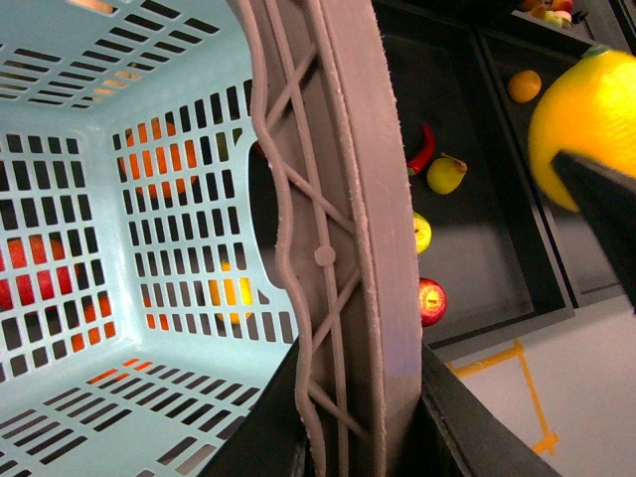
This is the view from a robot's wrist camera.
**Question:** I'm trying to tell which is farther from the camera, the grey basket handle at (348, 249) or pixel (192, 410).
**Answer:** pixel (192, 410)

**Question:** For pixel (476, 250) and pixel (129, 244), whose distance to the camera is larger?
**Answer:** pixel (476, 250)

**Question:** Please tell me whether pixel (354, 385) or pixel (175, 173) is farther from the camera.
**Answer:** pixel (175, 173)

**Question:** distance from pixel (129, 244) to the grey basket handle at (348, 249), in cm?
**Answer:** 31.4 centimeters

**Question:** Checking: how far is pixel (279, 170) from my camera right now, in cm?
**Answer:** 7.0 centimeters

